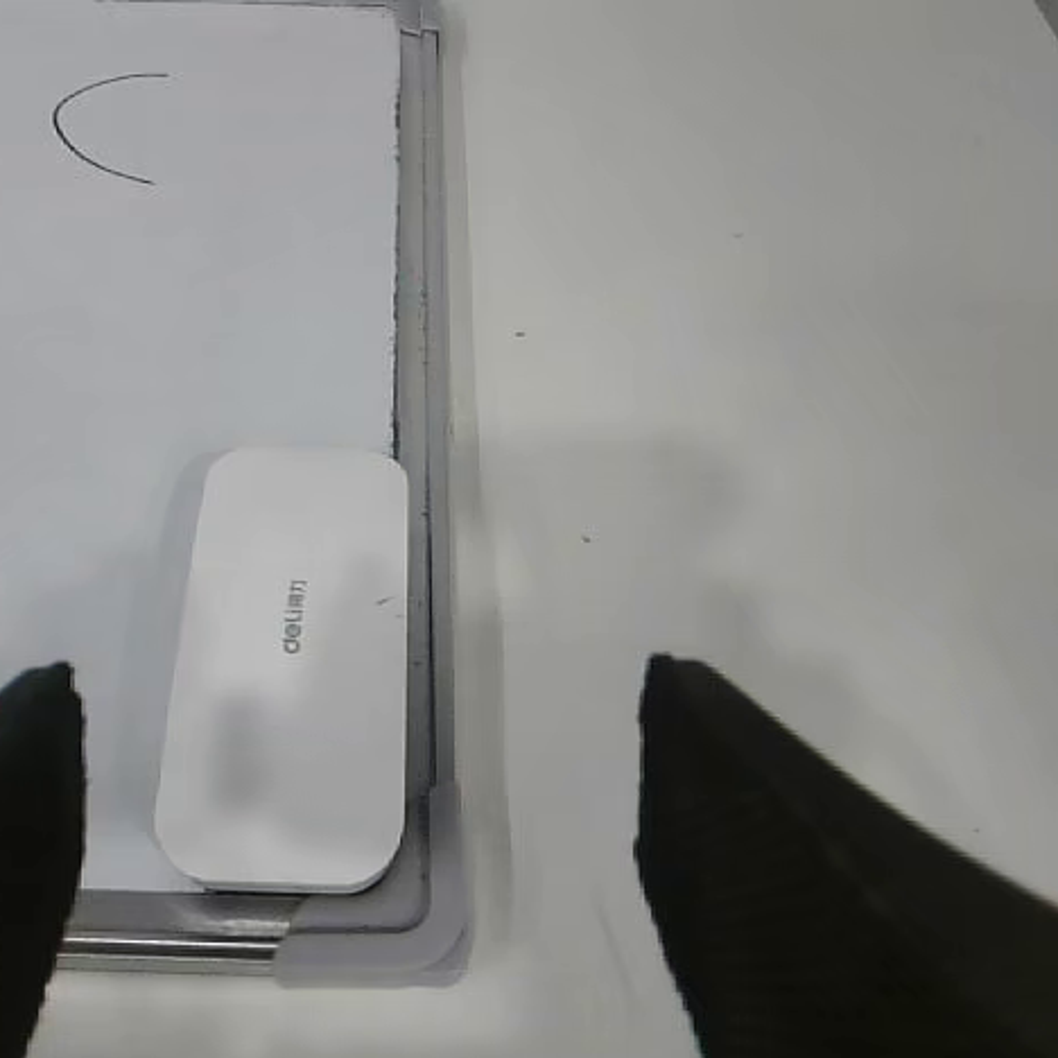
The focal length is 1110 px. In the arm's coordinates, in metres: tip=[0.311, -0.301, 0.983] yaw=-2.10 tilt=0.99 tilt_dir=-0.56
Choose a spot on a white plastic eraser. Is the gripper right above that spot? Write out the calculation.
White plastic eraser: at (281, 790)
Going straight down, the gripper lands at: (322, 996)
Gap right in the picture ≈ -0.010 m
Gap up in the picture ≈ 0.041 m
Picture right, in the arm's axes = (cos(yaw), sin(yaw)) = (cos(-2.10), sin(-2.10)) = (-0.505, -0.863)
Picture up, in the arm's axes = (-sin(yaw), cos(yaw)) = (0.863, -0.505)
Move = gap right * picture right + gap up * picture up = -0.010 * (-0.505, -0.863) + 0.041 * (0.863, -0.505) = (0.040, -0.012) m
Goal = tip + move = (0.311, -0.301) + (0.040, -0.012) = (0.351, -0.313) m
Length of the move = sqrt(0.040^2 + (-0.012)^2) = 0.042 m
Lined up (within 0.02 m)? 0.042 >= 0.02, so no
